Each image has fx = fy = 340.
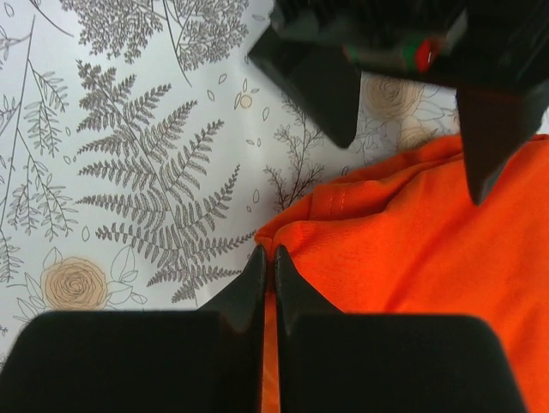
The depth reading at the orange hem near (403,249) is 191 mm.
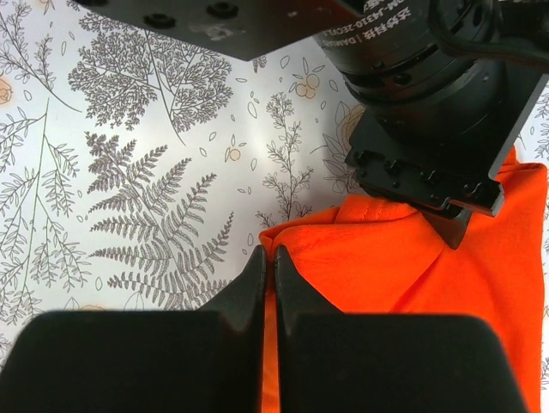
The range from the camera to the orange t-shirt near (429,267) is 204 mm.
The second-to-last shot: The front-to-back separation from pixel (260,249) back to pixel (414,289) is 63 mm.
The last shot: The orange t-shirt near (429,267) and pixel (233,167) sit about 140 mm from each other.
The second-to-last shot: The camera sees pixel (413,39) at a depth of 98 mm.
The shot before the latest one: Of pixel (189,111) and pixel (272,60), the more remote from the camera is pixel (189,111).
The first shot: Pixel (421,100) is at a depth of 217 mm.
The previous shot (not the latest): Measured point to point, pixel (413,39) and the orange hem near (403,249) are 122 mm apart.
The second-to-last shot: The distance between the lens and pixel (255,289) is 94 mm.
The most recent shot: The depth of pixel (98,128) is 223 mm.
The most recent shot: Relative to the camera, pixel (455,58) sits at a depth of 113 mm.
